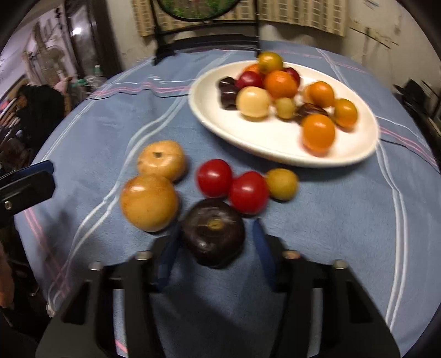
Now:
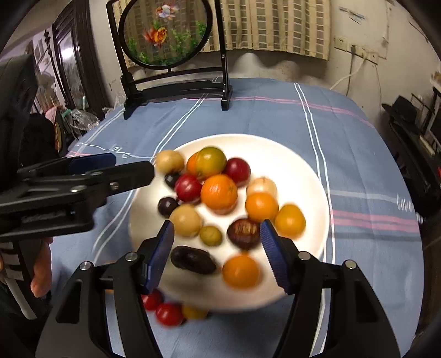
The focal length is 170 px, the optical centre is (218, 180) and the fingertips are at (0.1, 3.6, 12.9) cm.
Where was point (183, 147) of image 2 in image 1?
[233, 64]
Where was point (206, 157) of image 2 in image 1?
[268, 58]
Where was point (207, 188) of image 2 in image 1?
[272, 77]
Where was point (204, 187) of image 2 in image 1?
[268, 78]
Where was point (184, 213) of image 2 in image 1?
[253, 91]
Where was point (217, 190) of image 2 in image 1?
[283, 78]
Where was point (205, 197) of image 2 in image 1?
[270, 85]
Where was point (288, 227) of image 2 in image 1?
[347, 111]
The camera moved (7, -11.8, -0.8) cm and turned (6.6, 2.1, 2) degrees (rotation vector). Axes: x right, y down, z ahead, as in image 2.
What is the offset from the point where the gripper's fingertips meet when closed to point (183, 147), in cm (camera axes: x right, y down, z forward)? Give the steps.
Match in image 1: (233, 64)
Lens distortion: too large to triangulate
Depth by eye ≈ 27.4 cm
Right of the camera ≈ -5.8 cm
Down from the camera ≈ -5.5 cm
From the fingertips = (right, down, depth) - fingertips = (-5.8, -5.5, 27.4) - (0.1, 3.6, 12.9) = (-5.9, -9.1, 14.5) cm
Between the fingers? no
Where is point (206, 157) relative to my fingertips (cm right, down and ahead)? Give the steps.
Match in image 1: (268, 58)
Lens distortion: too large to triangulate
Depth by eye ≈ 20.4 cm
Right of the camera = (x - centre x) * depth / focal length = (206 - 218) * 20.4 / 170 = -1.4 cm
Down from the camera = (y - centre y) * depth / focal length = (157 - 180) * 20.4 / 170 = -2.8 cm
From the fingertips = (right, down, depth) - fingertips = (-1.4, -2.8, 20.4) - (0.1, 3.6, 12.9) = (-1.5, -6.4, 7.5) cm
Between the fingers? no
